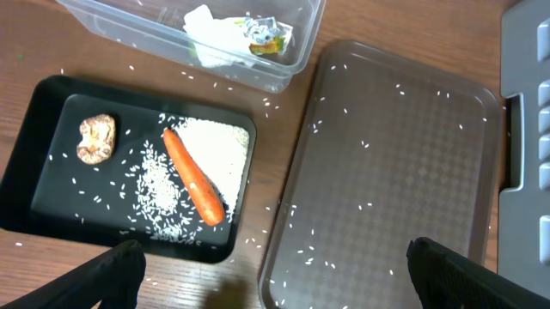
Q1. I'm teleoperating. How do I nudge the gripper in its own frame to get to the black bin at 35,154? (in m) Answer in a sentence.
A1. Go 0.297 m to the left, 0.078 m down and 0.234 m forward.

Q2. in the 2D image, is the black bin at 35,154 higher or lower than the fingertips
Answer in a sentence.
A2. The black bin at 35,154 is higher in the 2D image.

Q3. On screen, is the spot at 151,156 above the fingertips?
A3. Yes.

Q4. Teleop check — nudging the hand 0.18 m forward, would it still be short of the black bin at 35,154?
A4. Yes.

